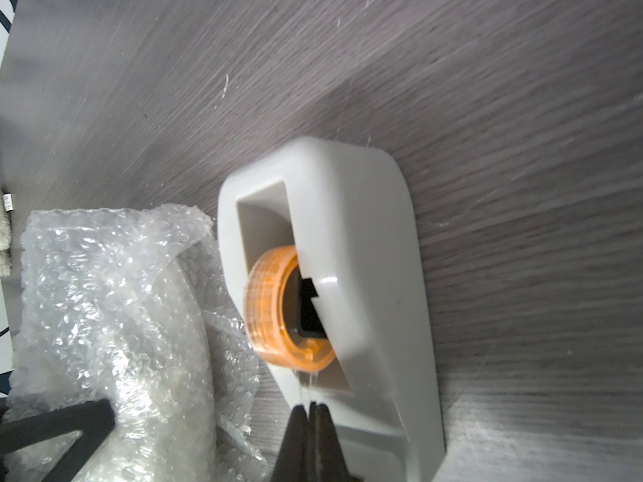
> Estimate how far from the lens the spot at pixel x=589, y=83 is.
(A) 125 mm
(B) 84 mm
B
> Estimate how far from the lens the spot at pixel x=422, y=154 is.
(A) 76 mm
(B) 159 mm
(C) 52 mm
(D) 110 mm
D
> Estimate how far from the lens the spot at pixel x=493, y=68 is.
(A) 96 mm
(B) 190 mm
A
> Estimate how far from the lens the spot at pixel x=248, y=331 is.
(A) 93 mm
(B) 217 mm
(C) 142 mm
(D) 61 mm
A
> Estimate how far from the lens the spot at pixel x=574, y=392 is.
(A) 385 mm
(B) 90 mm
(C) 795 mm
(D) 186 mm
B
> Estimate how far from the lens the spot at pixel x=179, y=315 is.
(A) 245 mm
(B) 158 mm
B
